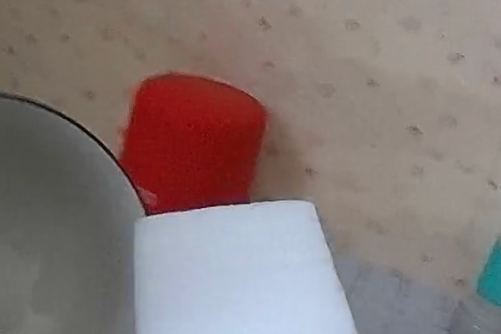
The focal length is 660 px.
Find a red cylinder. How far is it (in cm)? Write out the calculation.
Position in the image: (194, 136)
Endpoints: (125, 132), (256, 163)
Apparent span = √((256 − 125)² + (163 − 132)²) = 135 px
Physical span ≈ 7.5 cm
Distance = focal length × physical span ÷ apparent span = 660 × 7.5 ÷ 135 = 36.7 cm
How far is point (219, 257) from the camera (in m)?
0.157
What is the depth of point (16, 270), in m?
0.229
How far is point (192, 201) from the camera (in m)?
0.354
